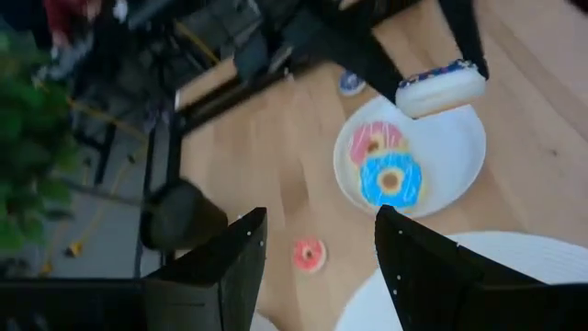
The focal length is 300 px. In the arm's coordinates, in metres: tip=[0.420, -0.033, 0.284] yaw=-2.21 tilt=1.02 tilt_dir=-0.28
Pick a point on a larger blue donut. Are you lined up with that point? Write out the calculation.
Larger blue donut: pixel (392, 180)
Going straight down, the gripper lands at: (437, 313)
Error right in the picture ≈ -0.011 m
Error up in the picture ≈ 0.145 m
Picture right, in the arm's axes = (cos(yaw), sin(yaw)) = (cos(-2.21), sin(-2.21)) = (-0.597, -0.803)
Picture up, in the arm's axes = (-sin(yaw), cos(yaw)) = (0.803, -0.597)
Move = error right * picture right + error up * picture up = -0.011 * (-0.597, -0.803) + 0.145 * (0.803, -0.597) = (0.123, -0.078) m
New position = tip + move = (0.420, -0.033) + (0.123, -0.078) = (0.543, -0.111) m
Distance to move = sqrt(0.123^2 + (-0.078)^2) = 0.146 m
Lined up (within 0.02 m)? 0.146 >= 0.02, so no
